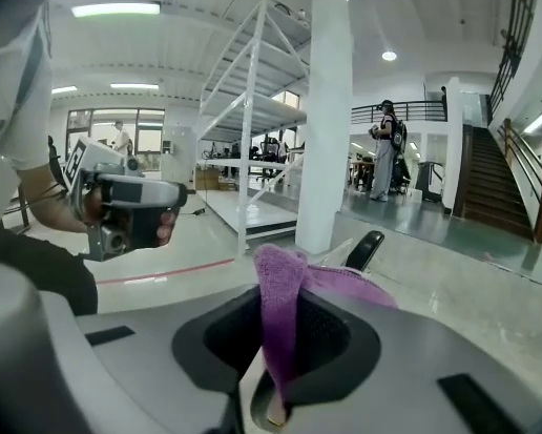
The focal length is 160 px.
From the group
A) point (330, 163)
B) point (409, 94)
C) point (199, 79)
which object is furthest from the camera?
point (409, 94)

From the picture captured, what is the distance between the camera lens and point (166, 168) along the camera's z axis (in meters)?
4.455

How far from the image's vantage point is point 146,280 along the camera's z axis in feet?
2.212

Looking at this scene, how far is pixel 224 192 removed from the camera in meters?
2.299

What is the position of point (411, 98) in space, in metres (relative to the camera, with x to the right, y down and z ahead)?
(4.997, -4.236, 3.525)

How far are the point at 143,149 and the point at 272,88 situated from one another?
5.195 m

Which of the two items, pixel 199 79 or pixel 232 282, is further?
pixel 199 79

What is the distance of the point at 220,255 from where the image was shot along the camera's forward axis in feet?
3.251

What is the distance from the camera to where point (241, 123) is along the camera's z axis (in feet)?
4.769

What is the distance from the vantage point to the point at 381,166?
70.43 inches

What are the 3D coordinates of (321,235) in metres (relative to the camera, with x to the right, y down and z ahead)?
(0.365, 0.140, 1.100)

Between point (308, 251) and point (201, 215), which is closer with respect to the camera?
point (308, 251)

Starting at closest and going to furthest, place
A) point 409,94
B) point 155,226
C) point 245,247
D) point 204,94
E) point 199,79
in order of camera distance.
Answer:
point 155,226 → point 245,247 → point 204,94 → point 199,79 → point 409,94

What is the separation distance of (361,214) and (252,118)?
1.219 metres

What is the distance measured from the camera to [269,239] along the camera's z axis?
1291mm

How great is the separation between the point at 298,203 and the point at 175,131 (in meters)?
5.030

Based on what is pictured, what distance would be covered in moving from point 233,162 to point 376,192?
196.1cm

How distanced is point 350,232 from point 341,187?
0.328 metres

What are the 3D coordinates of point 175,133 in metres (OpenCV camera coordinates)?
(-3.046, -2.563, 4.239)

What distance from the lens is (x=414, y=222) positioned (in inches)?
37.51

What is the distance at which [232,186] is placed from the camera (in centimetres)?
257.0

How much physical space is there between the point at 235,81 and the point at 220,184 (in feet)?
5.112

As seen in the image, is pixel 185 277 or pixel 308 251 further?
pixel 308 251
